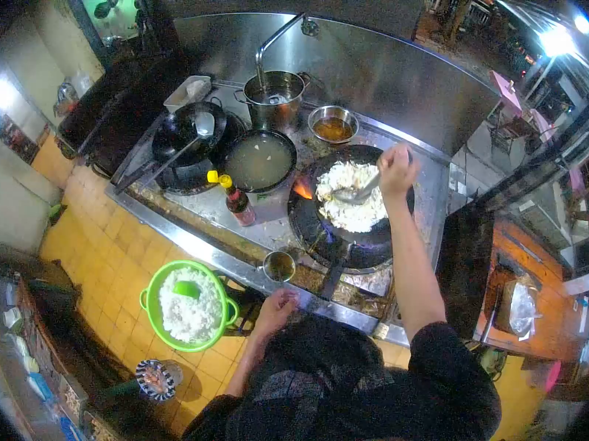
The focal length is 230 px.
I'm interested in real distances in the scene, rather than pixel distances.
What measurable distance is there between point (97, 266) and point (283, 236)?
187.4 cm

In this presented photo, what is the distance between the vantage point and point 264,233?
2.624 feet

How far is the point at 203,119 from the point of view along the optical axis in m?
0.871

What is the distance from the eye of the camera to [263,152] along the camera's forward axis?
0.819m

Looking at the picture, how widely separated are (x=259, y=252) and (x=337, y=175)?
39.3 centimetres

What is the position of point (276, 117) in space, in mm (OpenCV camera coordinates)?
(-75, -440, 893)

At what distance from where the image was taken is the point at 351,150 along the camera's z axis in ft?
2.750

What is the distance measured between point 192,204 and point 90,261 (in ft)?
5.497

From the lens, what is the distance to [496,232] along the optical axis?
0.641 meters

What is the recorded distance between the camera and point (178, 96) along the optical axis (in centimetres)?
95.3

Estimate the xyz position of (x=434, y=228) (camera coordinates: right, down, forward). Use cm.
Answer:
(55.6, 3.2, 78.0)

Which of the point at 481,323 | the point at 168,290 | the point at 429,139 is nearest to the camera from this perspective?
the point at 481,323

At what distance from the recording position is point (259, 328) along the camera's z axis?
1.437ft

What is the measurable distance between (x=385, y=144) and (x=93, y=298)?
2.466 meters

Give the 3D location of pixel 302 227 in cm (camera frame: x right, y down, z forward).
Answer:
(2.7, 2.5, 77.6)

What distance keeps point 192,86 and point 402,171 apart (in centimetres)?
117.5

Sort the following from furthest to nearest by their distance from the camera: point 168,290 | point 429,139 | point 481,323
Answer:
1. point 429,139
2. point 168,290
3. point 481,323

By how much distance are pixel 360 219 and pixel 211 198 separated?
0.553 metres

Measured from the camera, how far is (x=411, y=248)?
1.164ft

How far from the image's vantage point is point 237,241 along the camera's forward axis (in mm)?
837

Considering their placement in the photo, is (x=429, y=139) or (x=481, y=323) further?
(x=429, y=139)

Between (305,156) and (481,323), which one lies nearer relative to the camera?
(481,323)
